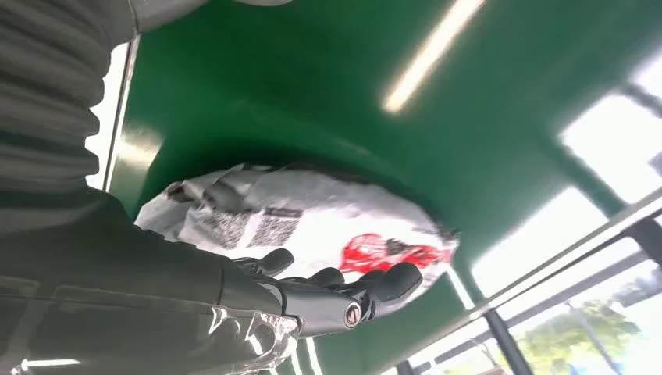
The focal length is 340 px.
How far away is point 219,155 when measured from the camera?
0.815ft

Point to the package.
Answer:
(312, 223)
